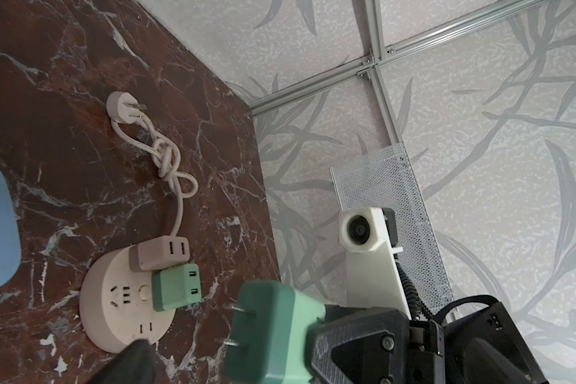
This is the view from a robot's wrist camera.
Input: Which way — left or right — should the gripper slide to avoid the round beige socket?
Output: right
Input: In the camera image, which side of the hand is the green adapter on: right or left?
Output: left
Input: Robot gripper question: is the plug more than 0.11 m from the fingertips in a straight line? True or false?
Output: false
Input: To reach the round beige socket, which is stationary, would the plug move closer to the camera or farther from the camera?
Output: farther
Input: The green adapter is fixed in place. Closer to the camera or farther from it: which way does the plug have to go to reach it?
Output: farther
